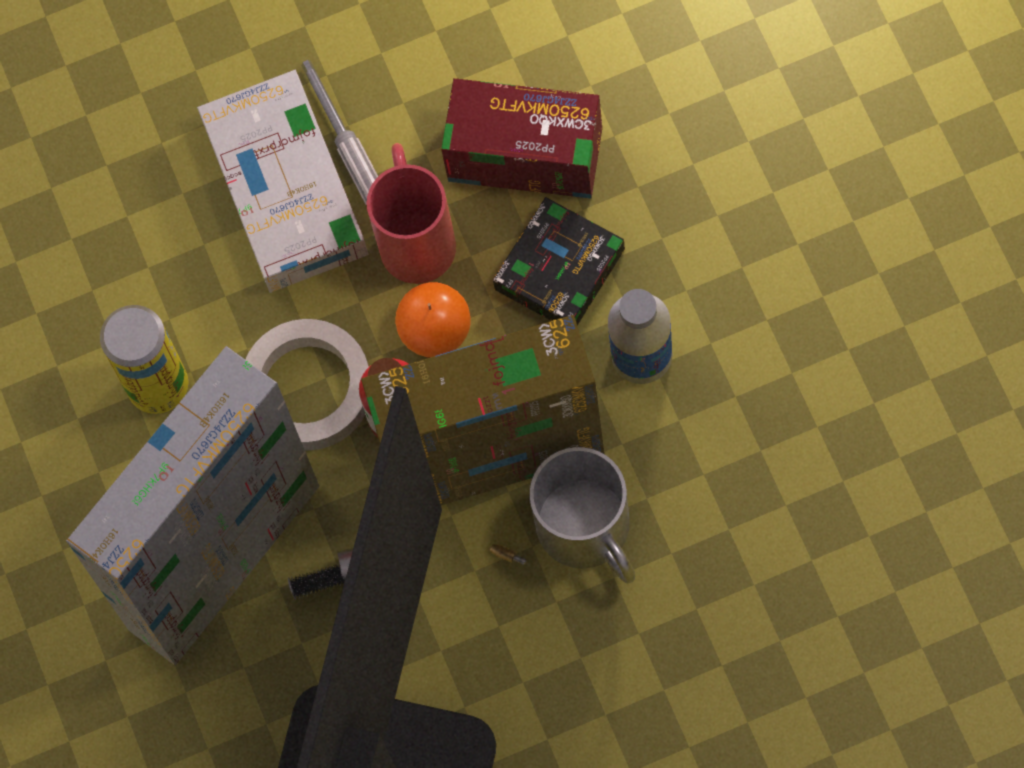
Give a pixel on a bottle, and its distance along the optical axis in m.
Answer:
[640,337], 2.743 m

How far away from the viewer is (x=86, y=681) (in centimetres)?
278.4

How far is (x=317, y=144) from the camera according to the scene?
113.42 inches

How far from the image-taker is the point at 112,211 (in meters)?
2.914

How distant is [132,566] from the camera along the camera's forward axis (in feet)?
8.312

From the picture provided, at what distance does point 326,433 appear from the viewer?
2.813 m

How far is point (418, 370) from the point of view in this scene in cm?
264.1

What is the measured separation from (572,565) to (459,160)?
35.8 centimetres

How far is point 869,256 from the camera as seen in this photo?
285.7 cm

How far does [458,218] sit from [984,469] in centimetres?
49.6

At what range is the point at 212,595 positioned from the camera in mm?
2752

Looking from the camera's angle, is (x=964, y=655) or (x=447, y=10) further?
(x=447, y=10)

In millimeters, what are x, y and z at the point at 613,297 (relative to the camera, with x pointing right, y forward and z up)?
(86, 2860, 73)

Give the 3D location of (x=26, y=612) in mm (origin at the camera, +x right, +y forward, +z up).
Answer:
(-403, 2806, -190)

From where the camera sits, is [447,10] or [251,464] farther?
[447,10]

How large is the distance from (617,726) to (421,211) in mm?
477

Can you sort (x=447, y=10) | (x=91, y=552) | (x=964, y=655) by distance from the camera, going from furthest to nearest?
(x=447, y=10) > (x=964, y=655) > (x=91, y=552)

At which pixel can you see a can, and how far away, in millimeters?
(144, 359), 2728 millimeters

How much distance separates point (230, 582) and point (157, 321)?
0.224 meters
